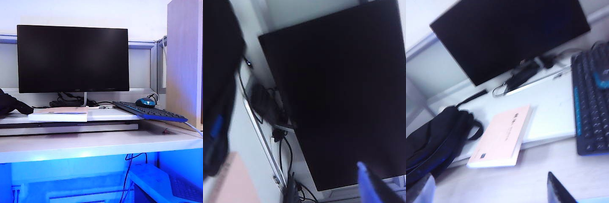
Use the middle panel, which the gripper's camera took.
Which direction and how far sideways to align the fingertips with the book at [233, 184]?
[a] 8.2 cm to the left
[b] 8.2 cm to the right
[a] 8.2 cm to the left
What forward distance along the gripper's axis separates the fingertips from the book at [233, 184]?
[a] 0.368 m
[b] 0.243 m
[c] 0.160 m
[b] 0.243 m
